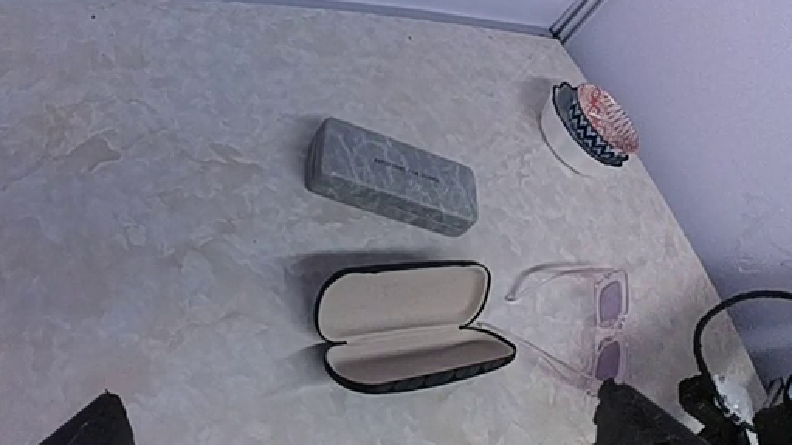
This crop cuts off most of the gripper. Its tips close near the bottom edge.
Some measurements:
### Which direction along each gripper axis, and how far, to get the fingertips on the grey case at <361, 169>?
Right: 0.4 cm, down: 12.9 cm, forward: 35.3 cm.

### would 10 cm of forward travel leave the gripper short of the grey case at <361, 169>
Yes.

